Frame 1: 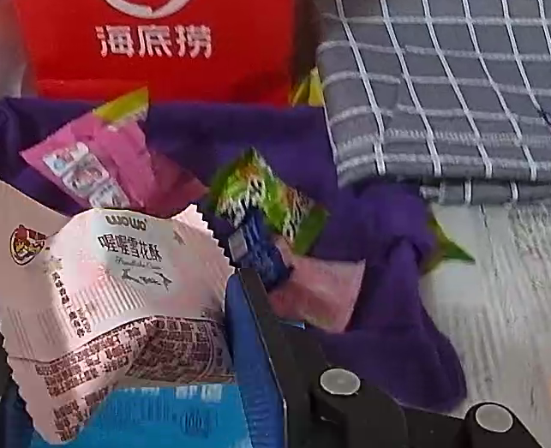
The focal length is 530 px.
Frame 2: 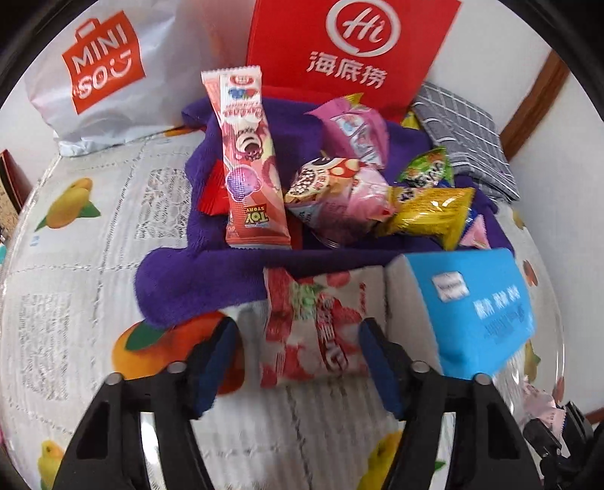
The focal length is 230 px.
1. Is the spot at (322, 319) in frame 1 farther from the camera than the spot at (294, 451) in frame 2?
Yes
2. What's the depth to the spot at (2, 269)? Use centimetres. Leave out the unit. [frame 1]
8.6
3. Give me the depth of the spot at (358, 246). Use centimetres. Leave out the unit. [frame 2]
16.8
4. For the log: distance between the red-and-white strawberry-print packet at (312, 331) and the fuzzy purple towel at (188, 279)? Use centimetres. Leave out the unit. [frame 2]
6.8
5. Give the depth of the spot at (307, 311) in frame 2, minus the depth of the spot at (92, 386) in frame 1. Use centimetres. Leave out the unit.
2.7
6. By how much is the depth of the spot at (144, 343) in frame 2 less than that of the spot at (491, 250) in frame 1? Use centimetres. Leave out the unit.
27.0
